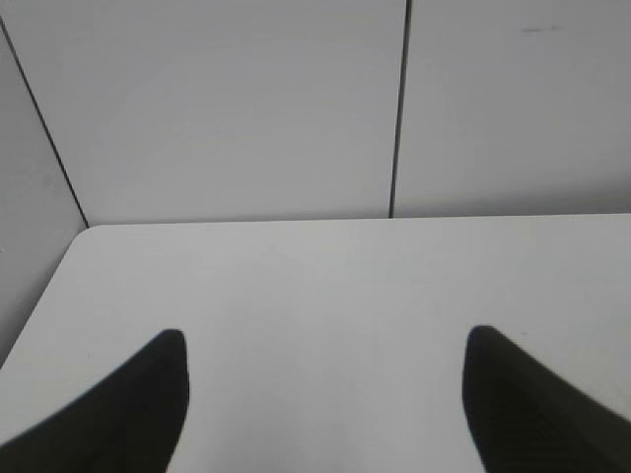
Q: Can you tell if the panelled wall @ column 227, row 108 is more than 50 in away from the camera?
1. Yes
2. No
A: 2
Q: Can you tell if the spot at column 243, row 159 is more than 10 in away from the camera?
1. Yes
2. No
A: 1
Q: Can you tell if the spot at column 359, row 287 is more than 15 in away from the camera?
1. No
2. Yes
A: 2
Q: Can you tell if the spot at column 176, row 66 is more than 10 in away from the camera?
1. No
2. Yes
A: 2
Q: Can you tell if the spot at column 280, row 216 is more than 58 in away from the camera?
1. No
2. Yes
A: 1
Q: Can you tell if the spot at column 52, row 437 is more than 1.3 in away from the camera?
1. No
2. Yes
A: 2
